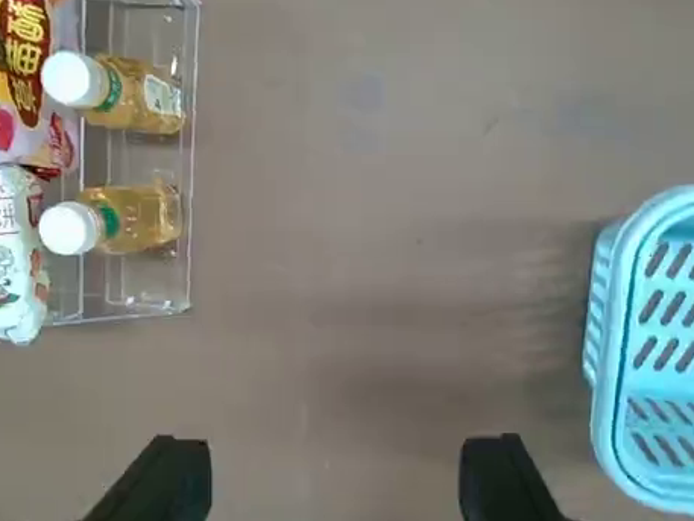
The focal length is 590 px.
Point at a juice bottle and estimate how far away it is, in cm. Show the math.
Location: (117, 90)
Edges: (106, 127), (119, 58)
Span in the image = √((119 − 106)² + (127 − 58)²) = 70 px
Real span ≈ 5.8 cm
Distance from the camera = focal length × real span ÷ span in the image = 590 × 5.8 ÷ 70 = 48.9 cm
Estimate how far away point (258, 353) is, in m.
0.619
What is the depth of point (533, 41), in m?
0.555
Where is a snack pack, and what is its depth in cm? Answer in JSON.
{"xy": [2, 9], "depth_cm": 43.5}
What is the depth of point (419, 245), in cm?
59.0
